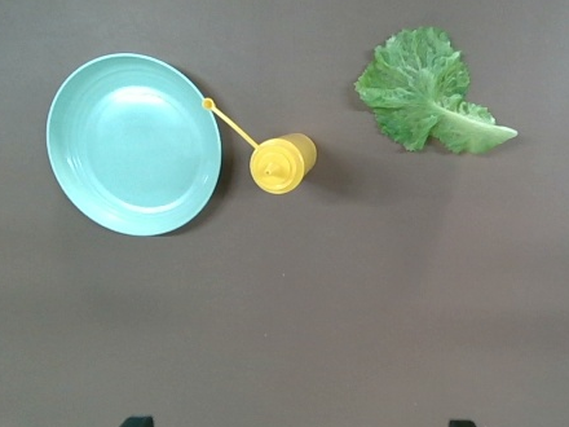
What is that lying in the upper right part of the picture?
A green lettuce leaf
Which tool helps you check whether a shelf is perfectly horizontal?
A spirit level
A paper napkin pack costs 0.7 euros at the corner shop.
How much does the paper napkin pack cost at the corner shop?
The paper napkin pack costs 0.7 euros.
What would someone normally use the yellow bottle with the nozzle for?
It is normally used for squeezing out sauces or condiments.
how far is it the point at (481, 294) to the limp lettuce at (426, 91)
0.245 m
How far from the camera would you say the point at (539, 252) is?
0.552 m
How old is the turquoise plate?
I can't tell the plate's age from a photo.
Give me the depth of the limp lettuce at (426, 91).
0.525 m
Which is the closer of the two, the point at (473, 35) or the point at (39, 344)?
The point at (473, 35)
